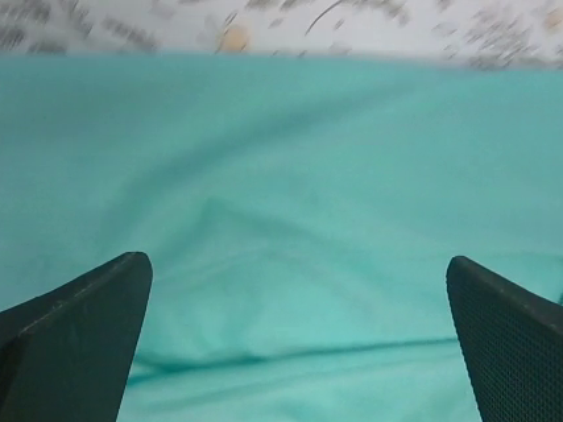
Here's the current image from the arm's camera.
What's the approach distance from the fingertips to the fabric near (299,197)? ~89 mm.
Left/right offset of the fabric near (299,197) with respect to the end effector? Right: 1 mm.
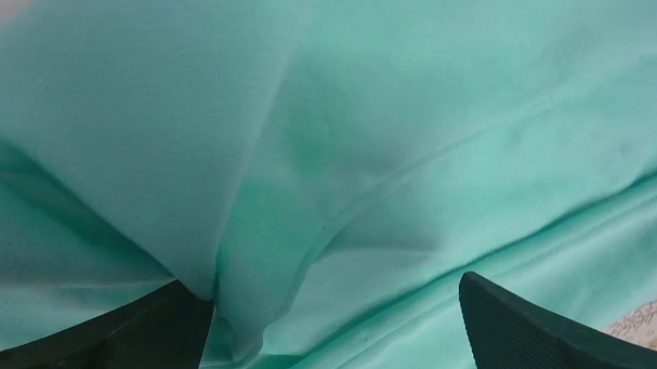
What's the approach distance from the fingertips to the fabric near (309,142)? ~27 mm.
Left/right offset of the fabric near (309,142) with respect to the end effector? Left: 8 mm.
